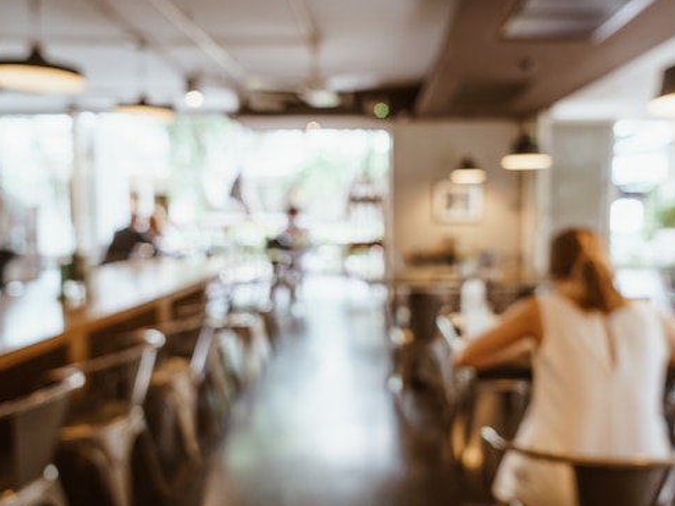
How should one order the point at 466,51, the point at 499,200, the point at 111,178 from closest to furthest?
the point at 466,51, the point at 499,200, the point at 111,178

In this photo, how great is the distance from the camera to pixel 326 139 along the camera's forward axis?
1160 cm

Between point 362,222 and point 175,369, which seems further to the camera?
point 362,222

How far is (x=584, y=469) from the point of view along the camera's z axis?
1232 mm

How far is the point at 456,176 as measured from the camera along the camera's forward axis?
20.9 feet

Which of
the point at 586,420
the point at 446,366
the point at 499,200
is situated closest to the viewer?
the point at 586,420

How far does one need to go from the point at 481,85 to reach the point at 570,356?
4.43 m

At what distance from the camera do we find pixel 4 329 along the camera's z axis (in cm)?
252

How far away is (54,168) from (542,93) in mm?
7243

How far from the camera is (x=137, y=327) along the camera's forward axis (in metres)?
4.04

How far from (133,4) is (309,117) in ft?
12.6

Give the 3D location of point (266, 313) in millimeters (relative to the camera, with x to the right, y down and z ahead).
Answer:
(-717, 623, 5901)

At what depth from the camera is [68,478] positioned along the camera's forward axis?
123 inches

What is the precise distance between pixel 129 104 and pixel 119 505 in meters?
3.05

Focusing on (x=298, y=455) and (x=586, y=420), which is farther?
(x=298, y=455)

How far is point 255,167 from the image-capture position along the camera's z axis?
13.1m

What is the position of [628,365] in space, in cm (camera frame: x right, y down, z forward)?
(85, 33, 161)

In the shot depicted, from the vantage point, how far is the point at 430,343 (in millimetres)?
4003

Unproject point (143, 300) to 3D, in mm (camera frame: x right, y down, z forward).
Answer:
(-1075, 262, 3255)

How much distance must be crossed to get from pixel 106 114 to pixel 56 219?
1830 millimetres

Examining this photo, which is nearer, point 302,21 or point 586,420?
point 586,420

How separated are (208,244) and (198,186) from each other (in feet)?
7.99

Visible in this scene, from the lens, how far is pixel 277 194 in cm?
1324
